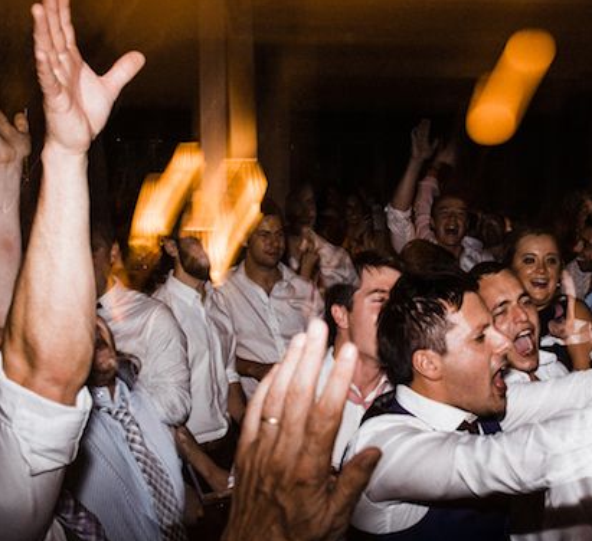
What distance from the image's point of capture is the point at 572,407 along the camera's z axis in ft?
7.66

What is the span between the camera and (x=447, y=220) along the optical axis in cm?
577

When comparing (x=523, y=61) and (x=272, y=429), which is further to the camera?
(x=523, y=61)

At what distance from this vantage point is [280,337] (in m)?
4.62

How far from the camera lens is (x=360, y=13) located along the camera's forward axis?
28.0 feet

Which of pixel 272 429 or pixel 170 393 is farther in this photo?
pixel 170 393

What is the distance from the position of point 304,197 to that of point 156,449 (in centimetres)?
534

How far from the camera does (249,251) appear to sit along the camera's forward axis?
4.77 meters

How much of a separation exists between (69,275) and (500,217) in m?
7.72

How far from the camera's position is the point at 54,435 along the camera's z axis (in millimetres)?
1138

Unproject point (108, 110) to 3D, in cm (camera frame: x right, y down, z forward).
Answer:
(-30, -25, 122)

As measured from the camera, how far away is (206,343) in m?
3.86

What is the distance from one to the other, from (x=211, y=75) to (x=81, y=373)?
6969mm

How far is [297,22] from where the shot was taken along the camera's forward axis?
29.0ft

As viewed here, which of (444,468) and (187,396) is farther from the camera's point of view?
(187,396)

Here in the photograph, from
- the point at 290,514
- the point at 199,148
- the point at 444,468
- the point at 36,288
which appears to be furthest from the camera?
the point at 199,148

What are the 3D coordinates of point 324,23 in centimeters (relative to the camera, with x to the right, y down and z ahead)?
(30, -276, 895)

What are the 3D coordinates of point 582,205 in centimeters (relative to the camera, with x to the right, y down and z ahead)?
(274, -62, 785)

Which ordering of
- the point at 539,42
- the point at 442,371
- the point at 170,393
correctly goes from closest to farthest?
the point at 442,371 → the point at 170,393 → the point at 539,42

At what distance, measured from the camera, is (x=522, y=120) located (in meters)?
14.8

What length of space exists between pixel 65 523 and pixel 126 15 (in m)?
6.18

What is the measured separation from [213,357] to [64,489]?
2.25 m

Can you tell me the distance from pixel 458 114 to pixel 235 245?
29.2 ft
